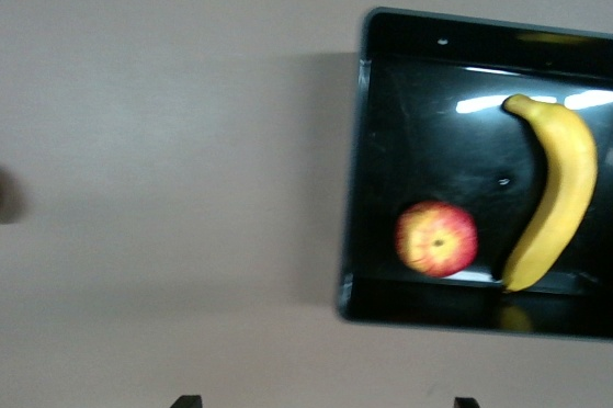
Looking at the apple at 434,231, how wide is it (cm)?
About 7.4 cm
